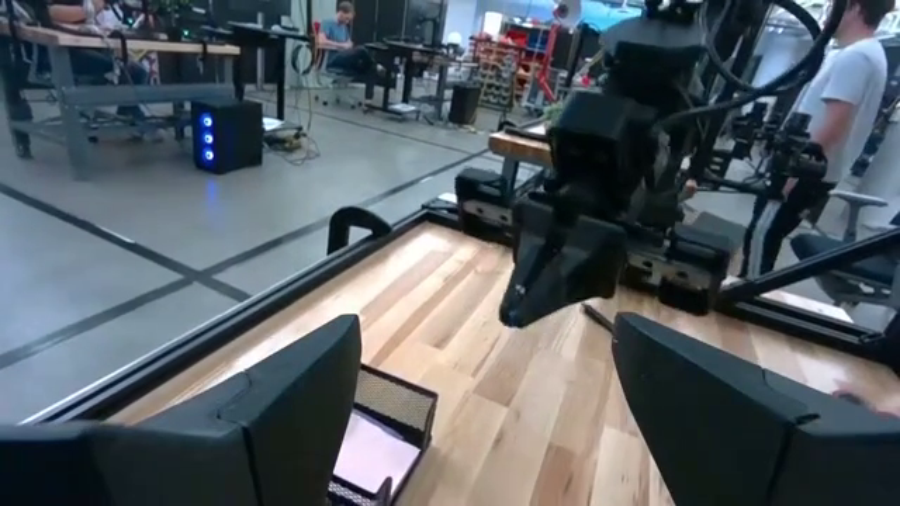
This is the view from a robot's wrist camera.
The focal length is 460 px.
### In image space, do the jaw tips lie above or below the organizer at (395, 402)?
Above.

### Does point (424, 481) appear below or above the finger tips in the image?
Below.

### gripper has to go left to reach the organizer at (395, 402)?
Yes.

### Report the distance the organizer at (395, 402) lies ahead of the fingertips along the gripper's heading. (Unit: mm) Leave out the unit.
214

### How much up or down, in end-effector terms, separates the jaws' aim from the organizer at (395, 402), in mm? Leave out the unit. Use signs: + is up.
-185

